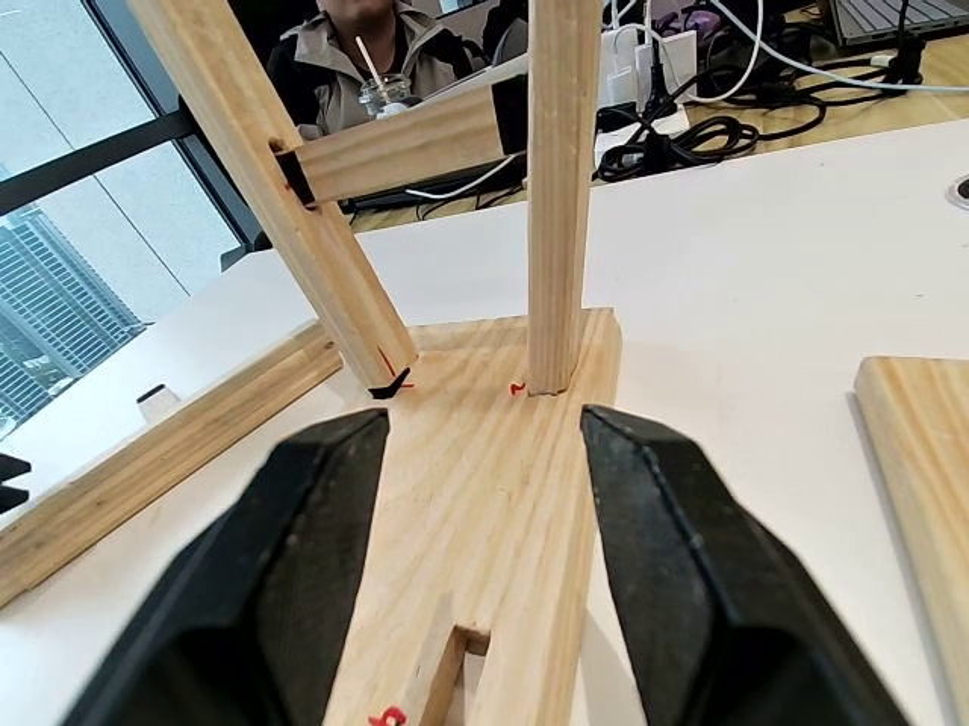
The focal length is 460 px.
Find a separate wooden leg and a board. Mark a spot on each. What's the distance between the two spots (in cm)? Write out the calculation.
Separate wooden leg: pixel (563, 44), depth ≈ 13.7 cm
Board: pixel (913, 400), depth ≈ 15.4 cm
Difference in the image plane ≈ 16.1 cm
Depth difference = 15.4 - 13.7 = 1.7 cm
Total distance = sqrt(difference in the image plane^2 + depth difference^2) = sqrt(16.1^2 + 1.7^2) = 16.2 cm
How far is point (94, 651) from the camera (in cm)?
21.1
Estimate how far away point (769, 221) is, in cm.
29.9
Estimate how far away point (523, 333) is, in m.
0.25
